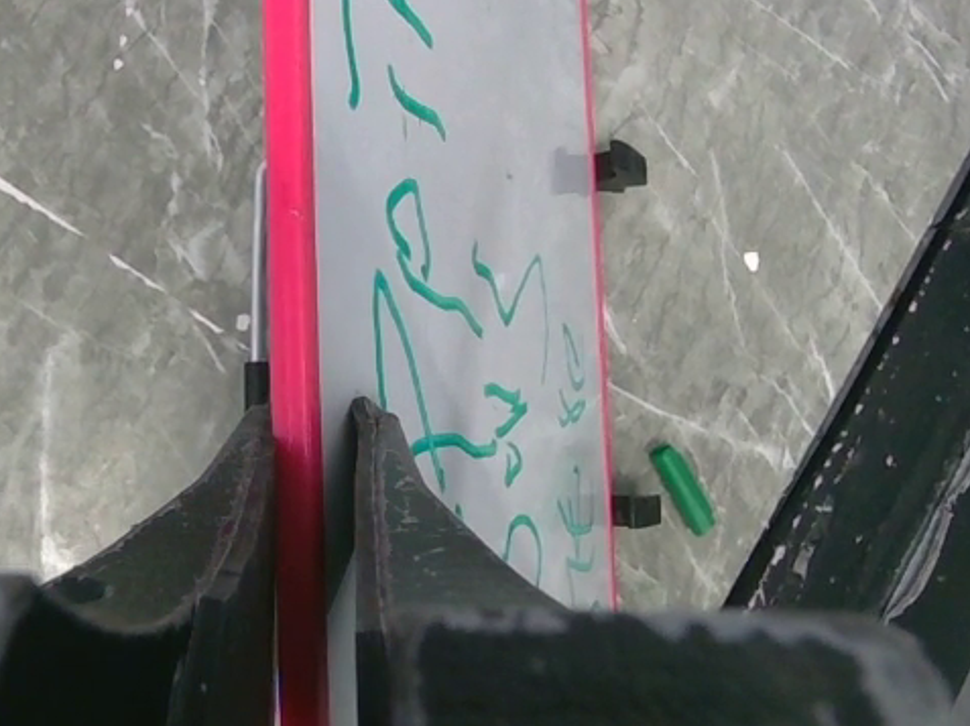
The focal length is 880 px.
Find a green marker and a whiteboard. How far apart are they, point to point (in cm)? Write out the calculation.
Green marker: at (670, 464), depth ≈ 39.5 cm
Whiteboard: at (454, 169), depth ≈ 19.9 cm
Gap across the image ≈ 15.2 cm
Depth gap = 39.5 − 19.9 = 19.6 cm
Distance = √(gap across the image² + depth gap²) = √(15.2² + 19.6²) = 24.8 cm
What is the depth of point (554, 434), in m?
0.262
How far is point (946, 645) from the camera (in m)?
0.417
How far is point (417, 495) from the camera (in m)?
0.105
